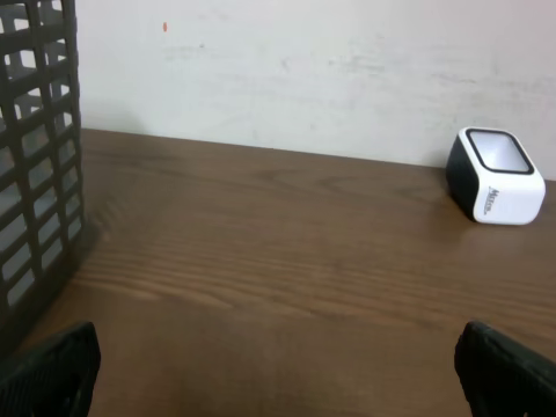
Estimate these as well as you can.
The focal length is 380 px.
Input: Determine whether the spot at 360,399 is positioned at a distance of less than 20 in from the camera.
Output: yes
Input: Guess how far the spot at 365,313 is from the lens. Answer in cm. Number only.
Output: 33.1
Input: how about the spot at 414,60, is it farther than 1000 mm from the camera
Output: no
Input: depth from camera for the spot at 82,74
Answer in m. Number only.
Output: 0.581
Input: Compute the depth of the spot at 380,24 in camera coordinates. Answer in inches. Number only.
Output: 20.5
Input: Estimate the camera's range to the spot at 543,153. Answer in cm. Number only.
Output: 59.9
